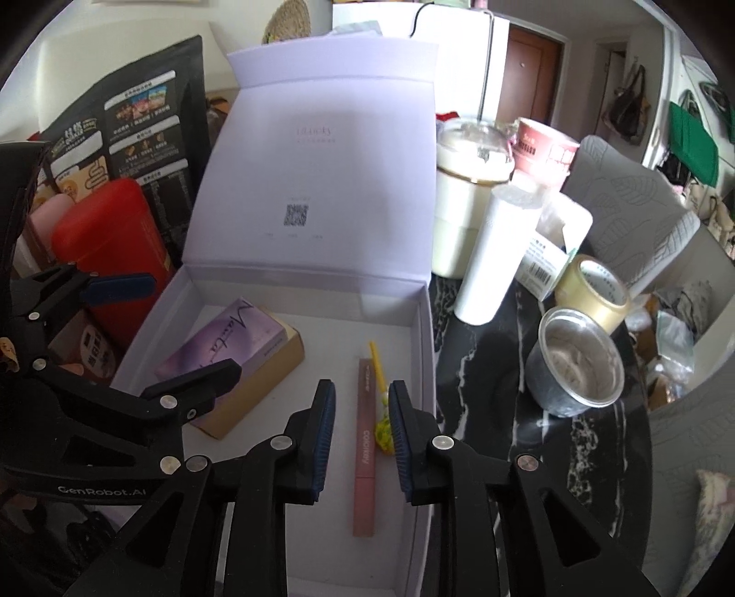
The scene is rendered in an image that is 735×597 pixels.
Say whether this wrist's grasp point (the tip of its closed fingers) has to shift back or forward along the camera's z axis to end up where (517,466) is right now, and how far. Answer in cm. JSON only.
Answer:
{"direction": "back", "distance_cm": 6.7}

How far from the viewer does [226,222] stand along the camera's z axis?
0.723 ft

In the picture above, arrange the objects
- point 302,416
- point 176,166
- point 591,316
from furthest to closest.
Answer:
point 591,316 > point 176,166 > point 302,416

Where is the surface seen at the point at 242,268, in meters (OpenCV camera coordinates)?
(-0.099, -0.038, 0.220)

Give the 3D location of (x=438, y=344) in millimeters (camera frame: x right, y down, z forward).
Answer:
(69, 28, 245)

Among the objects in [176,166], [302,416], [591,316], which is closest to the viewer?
[302,416]

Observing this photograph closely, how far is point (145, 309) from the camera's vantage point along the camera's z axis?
0.195m

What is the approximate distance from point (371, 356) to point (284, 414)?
0.085 meters

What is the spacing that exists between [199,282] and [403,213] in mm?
196

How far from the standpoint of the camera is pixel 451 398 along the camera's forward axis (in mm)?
211

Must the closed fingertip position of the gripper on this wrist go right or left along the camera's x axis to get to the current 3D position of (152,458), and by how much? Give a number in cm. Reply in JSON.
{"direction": "left", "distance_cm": 6.5}

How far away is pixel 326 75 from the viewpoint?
0.221m

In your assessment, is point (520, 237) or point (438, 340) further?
point (438, 340)

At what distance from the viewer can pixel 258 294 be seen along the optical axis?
0.791 feet

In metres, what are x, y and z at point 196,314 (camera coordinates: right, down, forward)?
(-0.165, 0.001, 0.250)

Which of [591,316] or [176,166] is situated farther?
[591,316]

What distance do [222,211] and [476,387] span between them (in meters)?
0.269

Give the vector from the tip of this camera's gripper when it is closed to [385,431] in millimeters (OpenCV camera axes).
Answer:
(14, 38, 39)

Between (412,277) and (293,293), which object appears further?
(293,293)

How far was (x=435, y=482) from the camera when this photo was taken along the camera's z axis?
0.065m

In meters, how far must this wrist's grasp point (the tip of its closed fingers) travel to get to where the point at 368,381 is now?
0.074

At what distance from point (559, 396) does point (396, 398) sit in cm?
15.3

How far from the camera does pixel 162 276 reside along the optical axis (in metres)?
0.208

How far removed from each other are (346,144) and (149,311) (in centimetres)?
22.7

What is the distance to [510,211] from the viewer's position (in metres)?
0.172

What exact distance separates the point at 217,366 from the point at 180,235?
0.732 feet

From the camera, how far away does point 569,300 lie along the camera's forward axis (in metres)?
0.263
